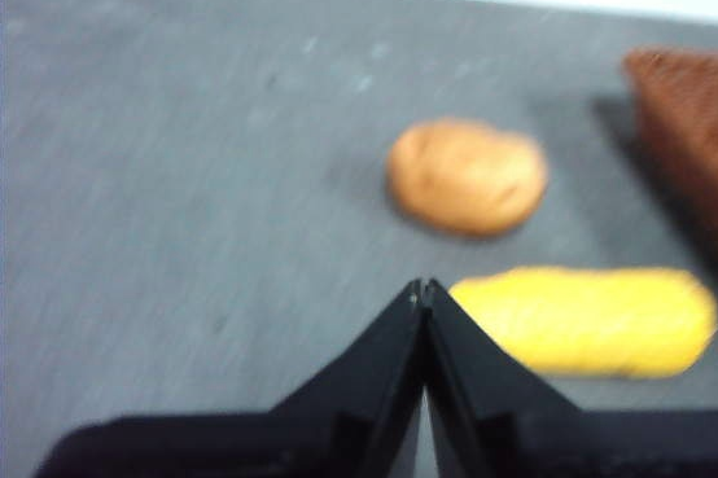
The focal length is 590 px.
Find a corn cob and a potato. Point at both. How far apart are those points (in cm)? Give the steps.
Corn cob: at (590, 319), depth ≈ 26.2 cm
Potato: at (465, 176), depth ≈ 32.1 cm
Gap in the image plane ≈ 8.1 cm
Depth gap = 32.1 − 26.2 = 5.9 cm
Total distance = √(gap in the image plane² + depth gap²) = √(8.1² + 5.9²) = 10.0 cm
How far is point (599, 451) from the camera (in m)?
0.053
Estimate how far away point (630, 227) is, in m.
0.392
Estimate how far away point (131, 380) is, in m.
0.243
